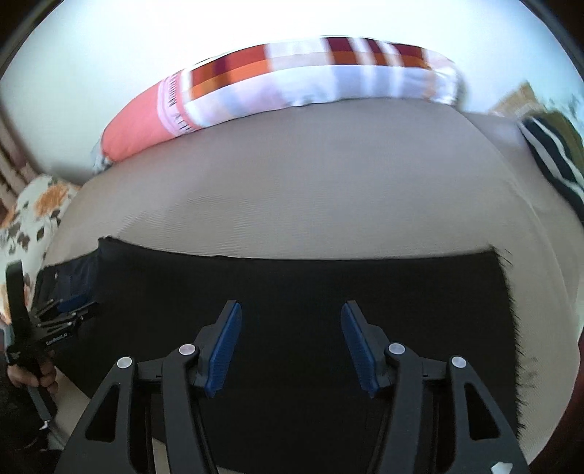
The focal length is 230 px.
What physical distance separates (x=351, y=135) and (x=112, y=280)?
40.1cm

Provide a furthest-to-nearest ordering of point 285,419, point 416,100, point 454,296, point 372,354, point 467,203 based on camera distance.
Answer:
point 416,100, point 467,203, point 454,296, point 285,419, point 372,354

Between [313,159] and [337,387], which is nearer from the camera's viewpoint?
[337,387]

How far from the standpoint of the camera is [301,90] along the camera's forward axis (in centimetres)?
35.4

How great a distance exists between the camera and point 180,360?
2.78 inches

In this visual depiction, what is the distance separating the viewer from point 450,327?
0.139 m

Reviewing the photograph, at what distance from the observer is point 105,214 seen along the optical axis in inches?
13.54

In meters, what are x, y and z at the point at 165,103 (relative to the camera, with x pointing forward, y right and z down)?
(0.377, -0.287, -0.330)

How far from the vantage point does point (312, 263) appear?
7.78 inches

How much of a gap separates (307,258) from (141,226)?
0.844ft

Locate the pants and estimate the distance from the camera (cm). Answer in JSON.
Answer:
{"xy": [292, 277], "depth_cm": 19.3}

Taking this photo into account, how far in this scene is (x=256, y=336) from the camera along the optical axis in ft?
0.560

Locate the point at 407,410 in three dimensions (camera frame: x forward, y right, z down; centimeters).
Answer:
(4.7, 3.4, 4.8)

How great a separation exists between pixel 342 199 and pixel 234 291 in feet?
0.473

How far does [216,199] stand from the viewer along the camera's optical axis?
10.85 inches

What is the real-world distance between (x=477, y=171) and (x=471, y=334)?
0.754 feet

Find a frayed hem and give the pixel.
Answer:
[510,321]

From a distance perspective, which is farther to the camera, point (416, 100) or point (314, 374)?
point (416, 100)

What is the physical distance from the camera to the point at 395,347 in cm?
7.7
